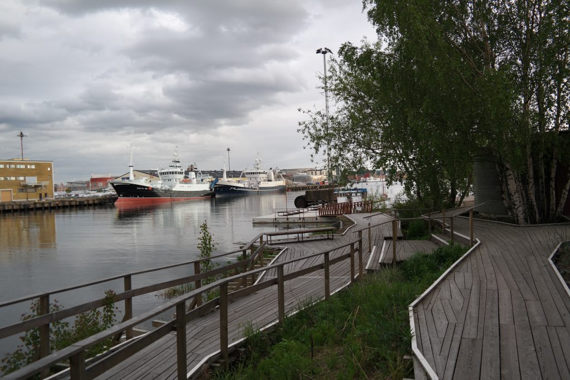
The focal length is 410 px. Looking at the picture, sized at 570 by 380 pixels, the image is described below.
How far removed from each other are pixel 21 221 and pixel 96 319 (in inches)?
1871

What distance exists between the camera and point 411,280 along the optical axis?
763 centimetres

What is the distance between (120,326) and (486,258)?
7.53 m

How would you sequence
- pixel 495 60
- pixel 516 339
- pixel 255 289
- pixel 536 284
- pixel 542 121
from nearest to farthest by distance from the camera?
pixel 516 339, pixel 255 289, pixel 536 284, pixel 542 121, pixel 495 60

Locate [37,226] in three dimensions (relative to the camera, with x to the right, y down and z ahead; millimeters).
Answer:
(-24043, 3570, 40031)

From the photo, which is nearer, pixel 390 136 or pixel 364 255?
pixel 364 255

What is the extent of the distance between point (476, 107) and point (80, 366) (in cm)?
1161

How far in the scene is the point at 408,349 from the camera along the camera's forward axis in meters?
4.22

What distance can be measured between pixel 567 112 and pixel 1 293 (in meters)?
18.9

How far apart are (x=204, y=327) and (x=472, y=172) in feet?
57.2

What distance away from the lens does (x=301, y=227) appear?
2678 centimetres

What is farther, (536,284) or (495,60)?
(495,60)

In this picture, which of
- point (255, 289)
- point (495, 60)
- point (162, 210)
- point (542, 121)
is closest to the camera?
point (255, 289)

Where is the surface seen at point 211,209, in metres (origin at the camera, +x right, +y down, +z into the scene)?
(-10.98, 2.90, 61.34)

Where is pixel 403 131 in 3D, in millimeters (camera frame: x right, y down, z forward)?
(3890, -1922, 13547)

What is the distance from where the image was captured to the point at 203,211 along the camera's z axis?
187ft

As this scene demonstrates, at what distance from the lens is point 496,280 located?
21.7 feet

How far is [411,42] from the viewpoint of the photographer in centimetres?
1193

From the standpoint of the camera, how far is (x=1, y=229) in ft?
125

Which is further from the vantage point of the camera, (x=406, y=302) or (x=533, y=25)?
(x=533, y=25)

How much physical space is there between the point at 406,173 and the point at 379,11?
6.16 m

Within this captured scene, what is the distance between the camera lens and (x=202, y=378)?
416cm

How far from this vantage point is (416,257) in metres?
8.97
